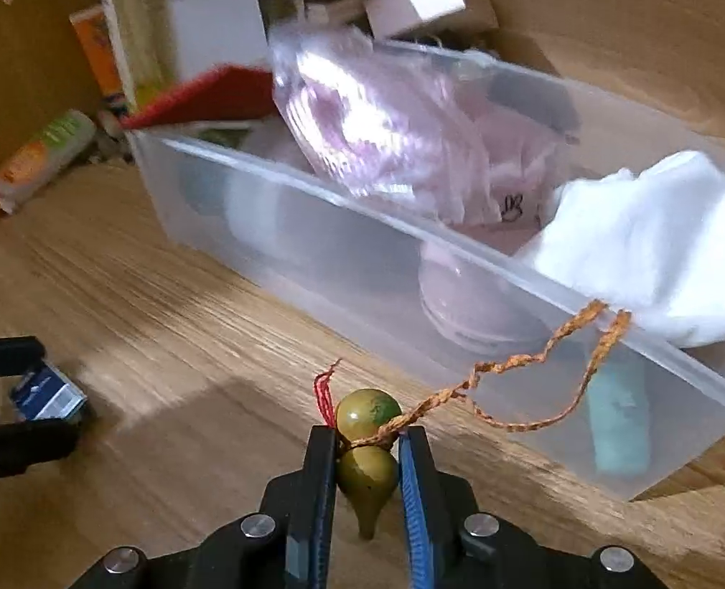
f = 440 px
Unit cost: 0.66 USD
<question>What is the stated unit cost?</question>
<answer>0.66 USD</answer>
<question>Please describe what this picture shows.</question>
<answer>A gripper holds a small greenish-brown gourd-shaped ornament with a braided cord on a wooden surface, in front of a translucent plastic bin containing a pink plastic bag, a white cloth and other items.</answer>
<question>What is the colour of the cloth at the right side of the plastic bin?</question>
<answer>White</answer>
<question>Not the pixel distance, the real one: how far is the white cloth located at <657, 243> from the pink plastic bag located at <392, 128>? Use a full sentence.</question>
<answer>From the white cloth located at <657, 243> to the pink plastic bag located at <392, 128> it is 7.6 cm.</answer>
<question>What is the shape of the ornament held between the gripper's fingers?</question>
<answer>Gourd-shaped, with two rounded bulbs</answer>
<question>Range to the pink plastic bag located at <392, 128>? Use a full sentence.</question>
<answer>The pink plastic bag located at <392, 128> is at a depth of 10.2 cm.</answer>
